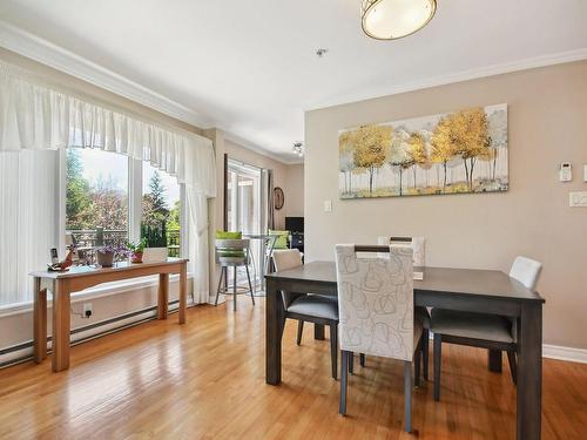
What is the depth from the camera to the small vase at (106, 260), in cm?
271.9
